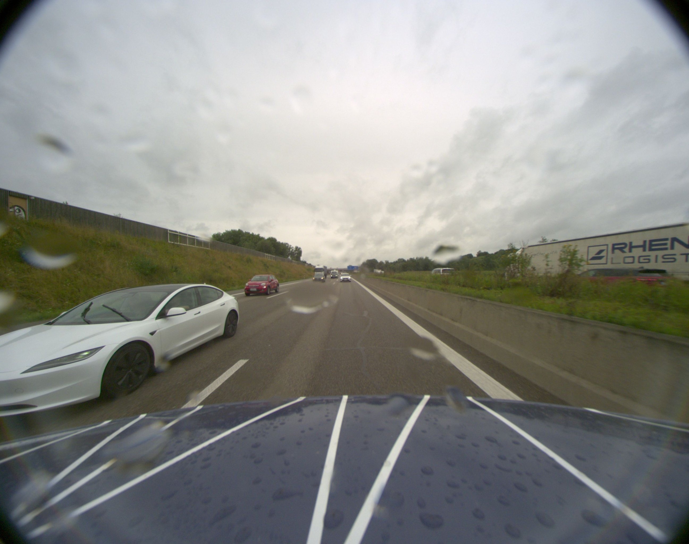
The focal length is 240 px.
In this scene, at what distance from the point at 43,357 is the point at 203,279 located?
91.0 ft

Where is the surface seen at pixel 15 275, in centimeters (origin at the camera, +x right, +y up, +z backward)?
(-1768, -4, -1294)

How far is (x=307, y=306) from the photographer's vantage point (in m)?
12.2

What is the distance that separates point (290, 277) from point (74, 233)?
49.2 metres

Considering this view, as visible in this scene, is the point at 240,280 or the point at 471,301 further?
the point at 240,280

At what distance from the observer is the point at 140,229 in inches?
1165

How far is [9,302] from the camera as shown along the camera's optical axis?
1149 centimetres

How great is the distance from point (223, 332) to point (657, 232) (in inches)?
839

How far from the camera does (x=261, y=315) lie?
32.2 feet

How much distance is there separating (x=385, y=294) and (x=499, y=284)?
8289mm

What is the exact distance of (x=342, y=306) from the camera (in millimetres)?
11897

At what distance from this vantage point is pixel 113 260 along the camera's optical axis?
1978 cm

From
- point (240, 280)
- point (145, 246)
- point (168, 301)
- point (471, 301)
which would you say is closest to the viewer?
point (168, 301)

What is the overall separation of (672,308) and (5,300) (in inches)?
898

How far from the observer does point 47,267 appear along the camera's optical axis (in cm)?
1540

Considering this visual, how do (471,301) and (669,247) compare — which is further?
(669,247)

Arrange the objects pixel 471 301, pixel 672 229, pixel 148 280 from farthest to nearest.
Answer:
1. pixel 148 280
2. pixel 672 229
3. pixel 471 301

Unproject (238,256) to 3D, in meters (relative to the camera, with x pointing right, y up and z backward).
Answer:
(-22.38, 3.71, -50.19)

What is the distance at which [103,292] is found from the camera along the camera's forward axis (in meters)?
15.8

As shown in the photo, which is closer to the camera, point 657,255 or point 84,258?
point 657,255

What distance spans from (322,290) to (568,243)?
65.0ft

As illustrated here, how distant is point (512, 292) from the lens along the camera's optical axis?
6.94m

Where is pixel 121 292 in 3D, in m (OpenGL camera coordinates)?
(-16.13, -1.24, -17.40)
